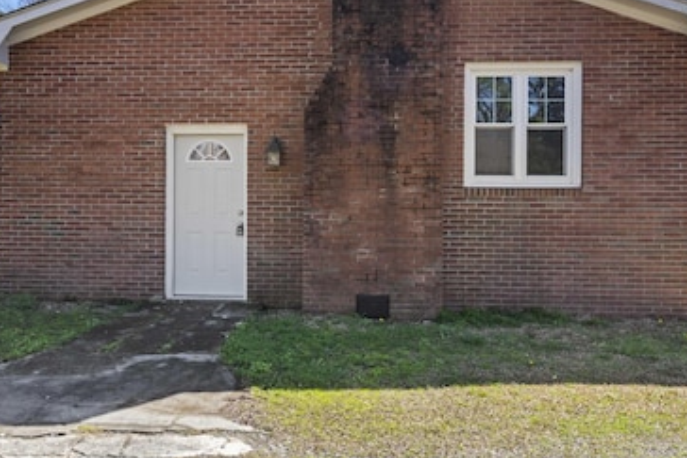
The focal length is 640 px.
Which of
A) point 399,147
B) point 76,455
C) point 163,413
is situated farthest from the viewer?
point 399,147

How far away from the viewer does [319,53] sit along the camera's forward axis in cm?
781

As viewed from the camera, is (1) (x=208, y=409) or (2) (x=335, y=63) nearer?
(1) (x=208, y=409)

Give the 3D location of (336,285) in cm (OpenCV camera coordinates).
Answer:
(-8, 64, 744)

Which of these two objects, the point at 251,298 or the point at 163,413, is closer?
the point at 163,413

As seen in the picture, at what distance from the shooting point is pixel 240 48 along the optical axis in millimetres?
7888

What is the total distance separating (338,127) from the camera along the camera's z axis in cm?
727

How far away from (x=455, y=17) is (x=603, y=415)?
16.4ft

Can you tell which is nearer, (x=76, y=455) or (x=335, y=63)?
(x=76, y=455)

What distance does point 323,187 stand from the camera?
7.34 metres

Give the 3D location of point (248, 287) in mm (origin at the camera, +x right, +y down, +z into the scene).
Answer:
(-1214, 728, 8126)

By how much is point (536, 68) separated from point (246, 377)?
510cm

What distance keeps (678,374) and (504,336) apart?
1641 millimetres

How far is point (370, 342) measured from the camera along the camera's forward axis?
6.29m

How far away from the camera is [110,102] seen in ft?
26.3

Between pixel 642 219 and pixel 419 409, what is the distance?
15.2 feet

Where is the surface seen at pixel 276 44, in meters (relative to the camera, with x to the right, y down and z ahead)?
(-0.84, -2.33, 7.85)

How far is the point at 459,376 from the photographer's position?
208 inches

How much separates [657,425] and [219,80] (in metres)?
5.97

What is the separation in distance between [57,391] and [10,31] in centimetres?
509

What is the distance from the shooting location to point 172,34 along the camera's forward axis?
26.1 feet

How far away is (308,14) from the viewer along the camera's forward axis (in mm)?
7784

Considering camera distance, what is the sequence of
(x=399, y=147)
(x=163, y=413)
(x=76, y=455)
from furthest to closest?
(x=399, y=147), (x=163, y=413), (x=76, y=455)
